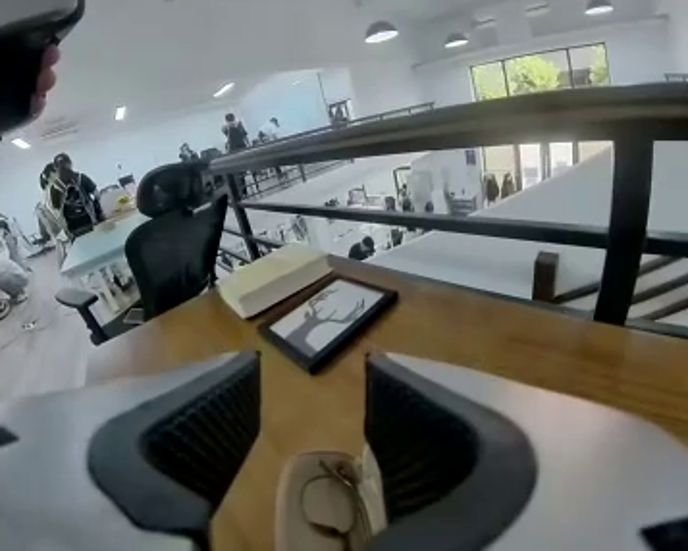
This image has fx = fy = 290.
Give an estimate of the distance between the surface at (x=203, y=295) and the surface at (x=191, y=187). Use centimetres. 36.8 centimetres
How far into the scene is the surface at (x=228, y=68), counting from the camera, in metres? 3.663 metres
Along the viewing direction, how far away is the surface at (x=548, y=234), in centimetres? 46.4 centimetres
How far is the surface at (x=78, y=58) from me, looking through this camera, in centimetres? 237.8 centimetres
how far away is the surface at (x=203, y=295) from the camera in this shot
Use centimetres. 66.6 centimetres
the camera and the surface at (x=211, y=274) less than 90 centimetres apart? no
